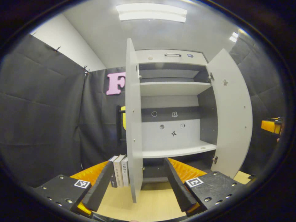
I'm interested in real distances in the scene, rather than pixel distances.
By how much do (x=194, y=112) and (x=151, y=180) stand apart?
2.418ft

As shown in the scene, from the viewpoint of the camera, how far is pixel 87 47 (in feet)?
5.10

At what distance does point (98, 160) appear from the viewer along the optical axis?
0.99 meters

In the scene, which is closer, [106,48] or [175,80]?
[175,80]

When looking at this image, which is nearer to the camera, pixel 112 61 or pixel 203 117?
pixel 203 117

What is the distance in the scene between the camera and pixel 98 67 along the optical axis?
2.20 meters

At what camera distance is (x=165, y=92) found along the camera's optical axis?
77.6 centimetres

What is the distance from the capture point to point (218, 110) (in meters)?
0.53

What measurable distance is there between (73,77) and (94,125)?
76.4cm

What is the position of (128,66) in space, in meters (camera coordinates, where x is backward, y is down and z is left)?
(-0.317, -0.184, 0.067)

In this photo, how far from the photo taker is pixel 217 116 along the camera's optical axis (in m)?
0.55

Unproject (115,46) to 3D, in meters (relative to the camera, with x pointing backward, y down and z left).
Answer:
(-1.918, -1.895, 0.759)

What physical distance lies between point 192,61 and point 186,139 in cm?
74.1

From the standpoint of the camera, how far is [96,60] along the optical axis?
6.790 feet

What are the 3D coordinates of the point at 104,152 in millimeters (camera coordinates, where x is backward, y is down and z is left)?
(-1022, 580, 516)

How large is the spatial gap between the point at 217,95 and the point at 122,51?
2.64 m

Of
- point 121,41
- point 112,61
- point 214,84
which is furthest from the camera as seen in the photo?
point 112,61

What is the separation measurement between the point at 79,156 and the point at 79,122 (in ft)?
1.64

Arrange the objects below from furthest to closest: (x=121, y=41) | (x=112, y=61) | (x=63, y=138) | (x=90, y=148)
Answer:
(x=112, y=61), (x=121, y=41), (x=90, y=148), (x=63, y=138)

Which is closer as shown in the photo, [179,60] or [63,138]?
[179,60]

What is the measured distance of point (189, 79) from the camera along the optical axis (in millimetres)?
890

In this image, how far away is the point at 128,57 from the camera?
12.74 inches

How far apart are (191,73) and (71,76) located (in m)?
1.34
